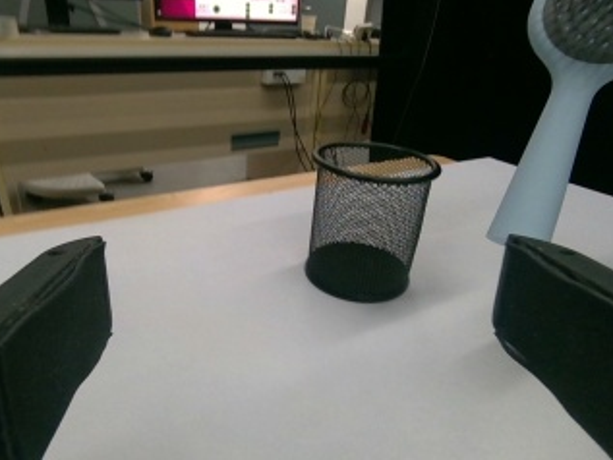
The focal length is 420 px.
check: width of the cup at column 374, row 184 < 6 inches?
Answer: yes
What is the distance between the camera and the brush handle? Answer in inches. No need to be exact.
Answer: The distance between the camera and the brush handle comes out to 9 inches.
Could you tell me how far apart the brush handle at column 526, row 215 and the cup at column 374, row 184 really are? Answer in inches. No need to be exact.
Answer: The Euclidean distance from the brush handle at column 526, row 215 to the cup at column 374, row 184 measures 3 inches.
